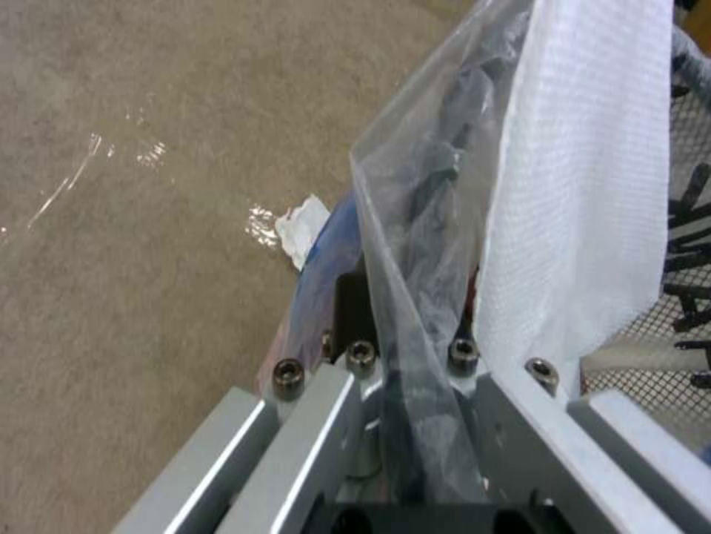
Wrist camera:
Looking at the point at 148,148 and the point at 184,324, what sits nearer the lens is the point at 184,324.
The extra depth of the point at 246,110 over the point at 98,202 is 0.121 metres.
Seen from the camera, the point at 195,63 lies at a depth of 0.608 metres.
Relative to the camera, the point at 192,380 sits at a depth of 0.421 metres.
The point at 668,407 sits 0.177 metres from the camera.
